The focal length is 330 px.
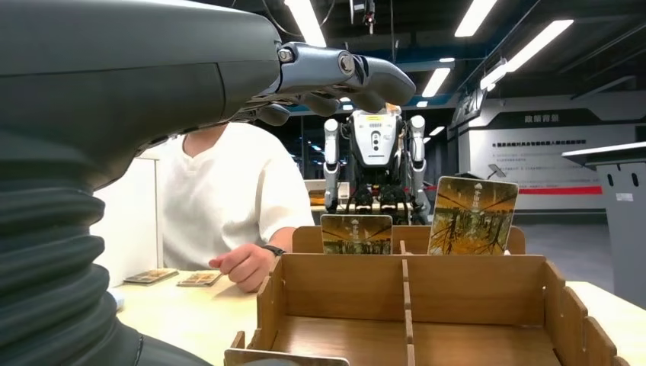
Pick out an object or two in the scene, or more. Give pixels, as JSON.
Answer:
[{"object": "box", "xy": [417, 241]}]

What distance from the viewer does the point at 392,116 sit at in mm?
1955
